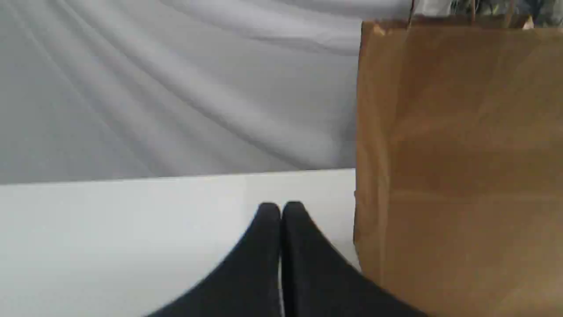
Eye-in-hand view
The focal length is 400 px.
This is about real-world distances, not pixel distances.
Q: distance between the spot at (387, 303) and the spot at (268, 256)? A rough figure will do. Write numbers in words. three centimetres
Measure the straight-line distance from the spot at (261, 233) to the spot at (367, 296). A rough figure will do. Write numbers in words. three centimetres
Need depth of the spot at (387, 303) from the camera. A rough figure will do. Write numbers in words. seven centimetres
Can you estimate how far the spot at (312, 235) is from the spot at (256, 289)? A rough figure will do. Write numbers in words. three centimetres
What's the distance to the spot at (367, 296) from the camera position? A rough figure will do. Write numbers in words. seven centimetres
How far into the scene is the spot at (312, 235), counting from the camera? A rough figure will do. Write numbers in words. ten centimetres
